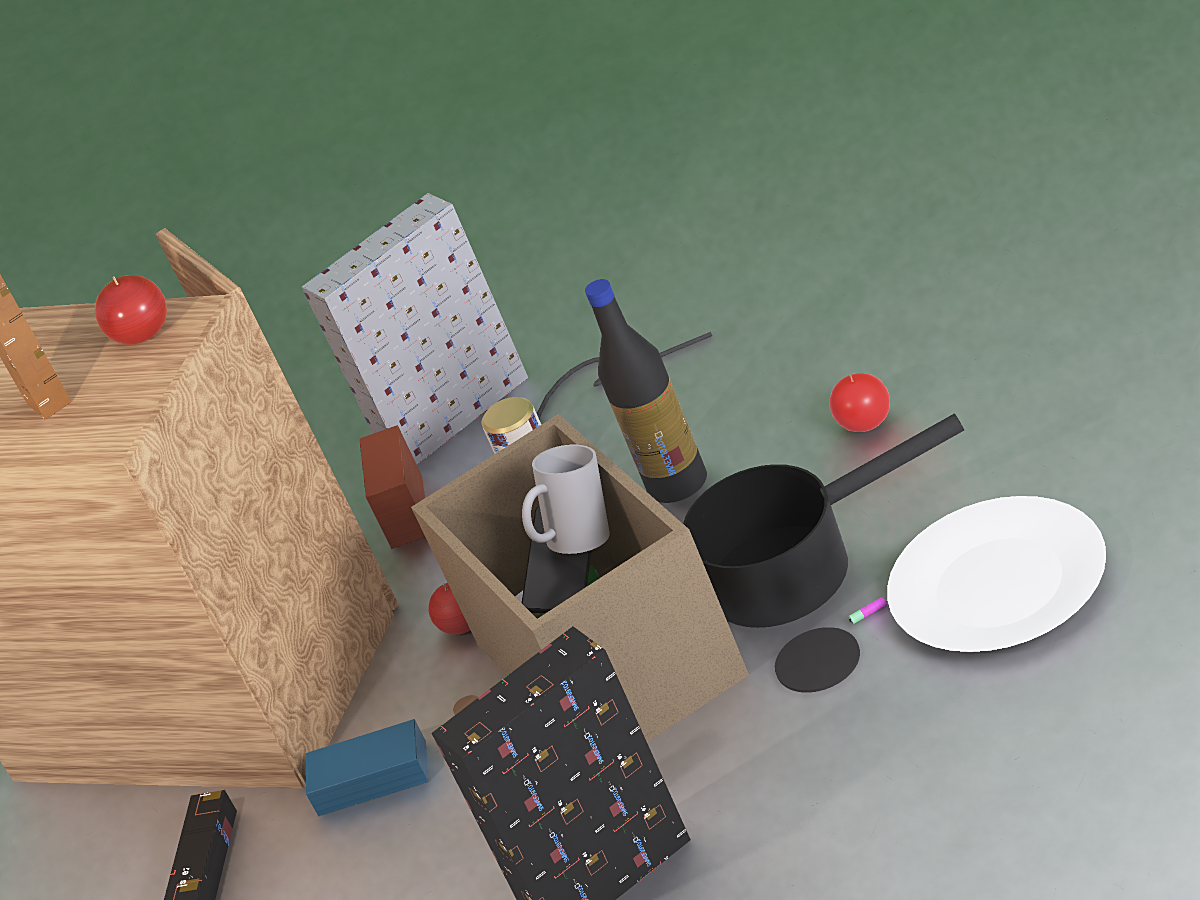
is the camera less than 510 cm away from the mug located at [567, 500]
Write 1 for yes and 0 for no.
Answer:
1
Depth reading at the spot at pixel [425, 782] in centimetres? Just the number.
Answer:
332
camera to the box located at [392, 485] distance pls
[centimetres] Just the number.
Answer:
361
